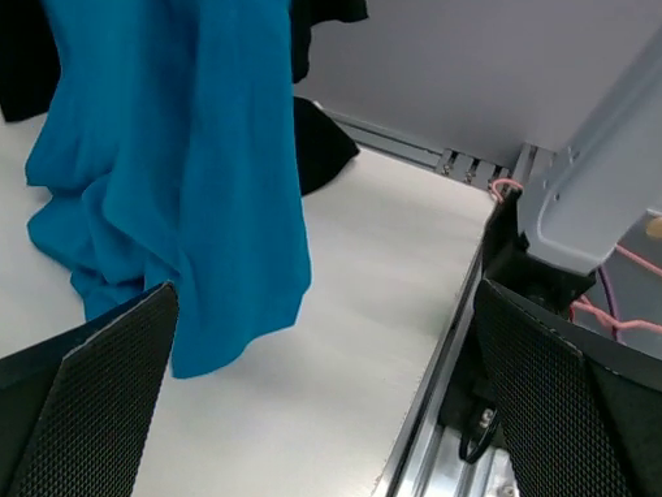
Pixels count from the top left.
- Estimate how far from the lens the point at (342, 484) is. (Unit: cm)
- 37.6cm.
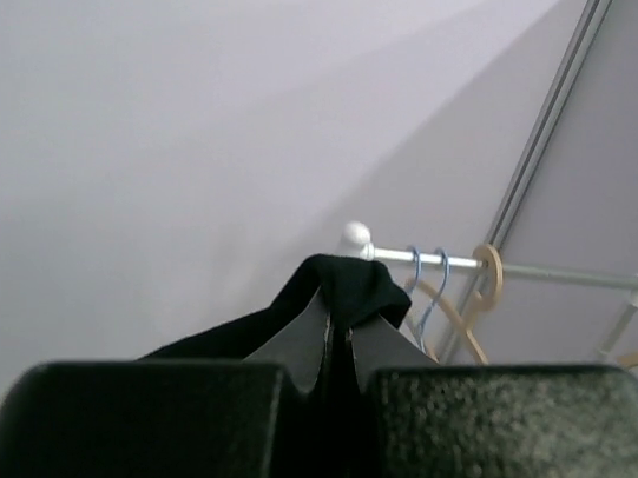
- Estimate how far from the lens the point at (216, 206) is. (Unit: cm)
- 61.5cm.
